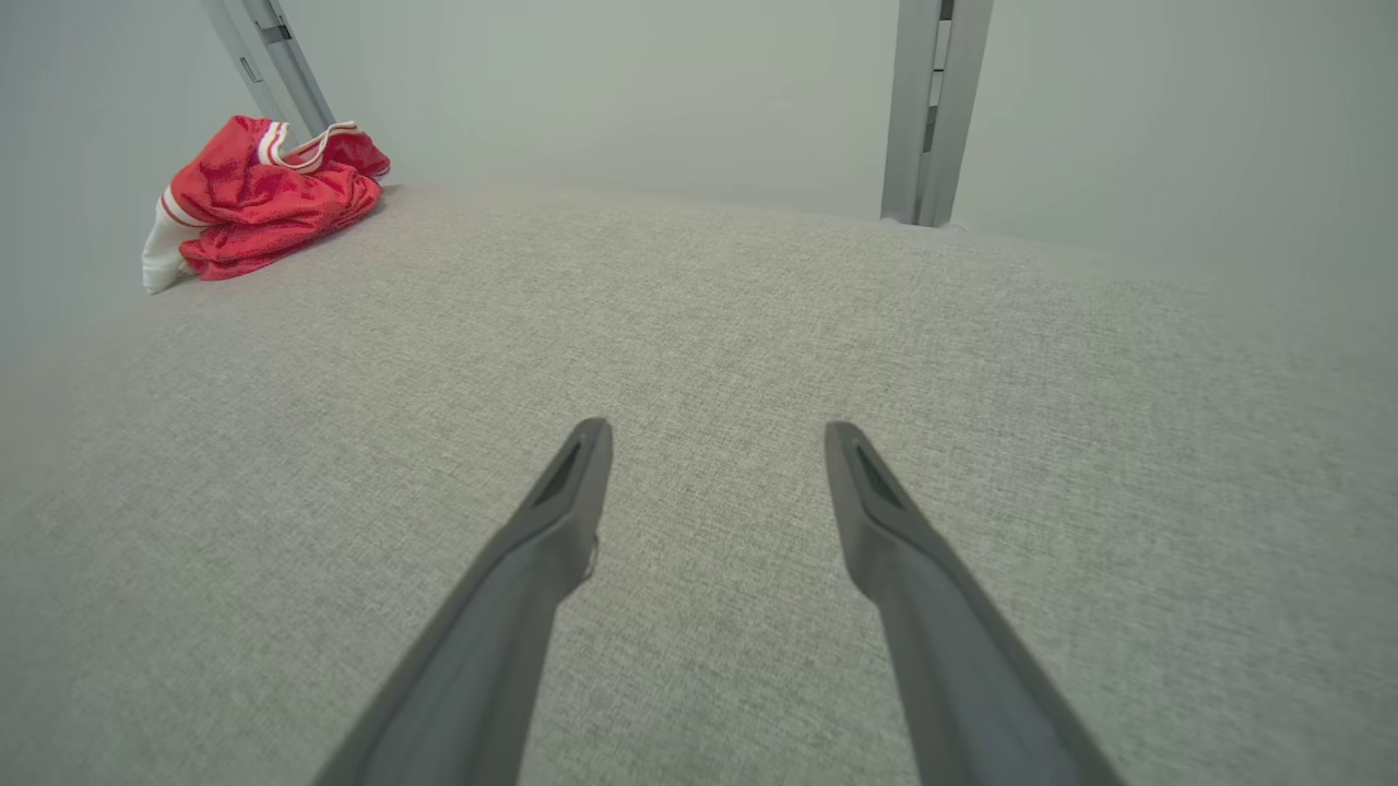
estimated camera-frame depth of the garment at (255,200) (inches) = 15.4
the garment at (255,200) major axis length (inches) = 7.4
